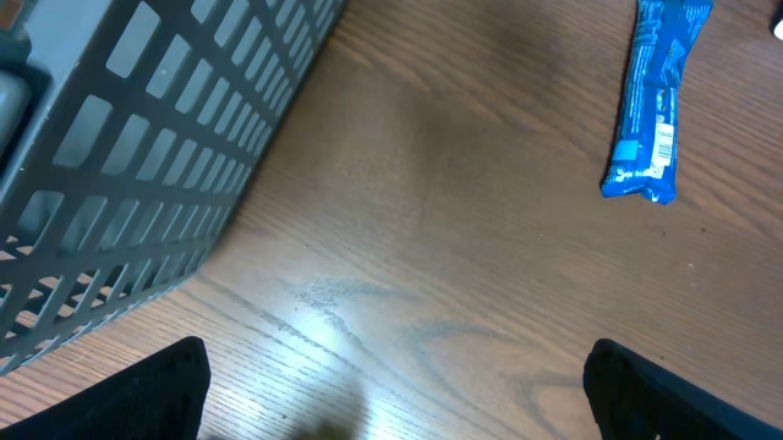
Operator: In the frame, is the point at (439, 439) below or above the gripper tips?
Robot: The point at (439, 439) appears below the gripper tips in the frame.
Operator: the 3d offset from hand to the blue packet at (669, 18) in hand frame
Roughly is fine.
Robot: The gripper-frame move from the fingertips to the blue packet at (669, 18) is 25 cm right, 8 cm up and 33 cm forward.
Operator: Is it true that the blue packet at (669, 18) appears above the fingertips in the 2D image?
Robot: Yes.
